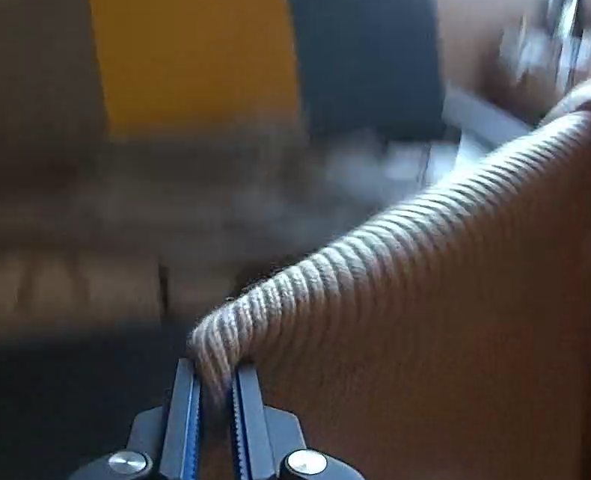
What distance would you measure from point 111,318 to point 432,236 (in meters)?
0.540

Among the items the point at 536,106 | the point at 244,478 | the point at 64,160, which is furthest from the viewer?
the point at 536,106

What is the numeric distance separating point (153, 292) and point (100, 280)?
3.11 inches

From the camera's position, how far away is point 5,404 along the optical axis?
1.072 ft

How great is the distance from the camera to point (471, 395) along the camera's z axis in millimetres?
154

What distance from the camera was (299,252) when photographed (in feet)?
2.162

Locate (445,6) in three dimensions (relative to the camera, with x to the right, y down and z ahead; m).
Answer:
(0.460, -0.665, 1.166)

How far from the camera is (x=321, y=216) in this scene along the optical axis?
70.4 cm

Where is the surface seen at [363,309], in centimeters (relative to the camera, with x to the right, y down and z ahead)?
(1.9, 1.9, 12.8)

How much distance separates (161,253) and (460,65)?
3.572ft

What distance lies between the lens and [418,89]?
950 mm

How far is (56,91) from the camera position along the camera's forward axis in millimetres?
720

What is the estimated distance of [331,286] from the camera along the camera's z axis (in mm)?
127

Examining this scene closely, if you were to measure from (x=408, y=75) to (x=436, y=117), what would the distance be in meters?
0.117

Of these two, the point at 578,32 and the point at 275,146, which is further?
the point at 578,32

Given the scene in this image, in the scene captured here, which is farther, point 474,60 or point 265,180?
point 474,60

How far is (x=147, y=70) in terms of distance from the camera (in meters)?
0.760

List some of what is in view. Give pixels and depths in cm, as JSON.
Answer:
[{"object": "beige ribbed knit garment", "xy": [485, 364], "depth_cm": 15.5}]
